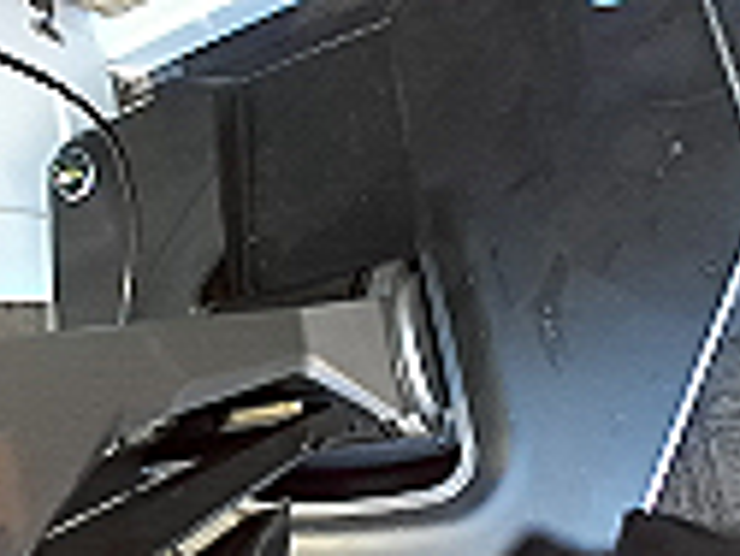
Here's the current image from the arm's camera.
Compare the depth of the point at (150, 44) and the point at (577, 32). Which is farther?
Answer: The point at (150, 44).
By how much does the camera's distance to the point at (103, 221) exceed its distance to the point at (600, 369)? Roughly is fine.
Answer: About 7 inches.
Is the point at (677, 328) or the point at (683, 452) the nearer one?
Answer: The point at (677, 328).
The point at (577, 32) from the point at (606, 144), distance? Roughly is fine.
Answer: About 4 inches.
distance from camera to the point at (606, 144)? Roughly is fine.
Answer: About 15 inches.
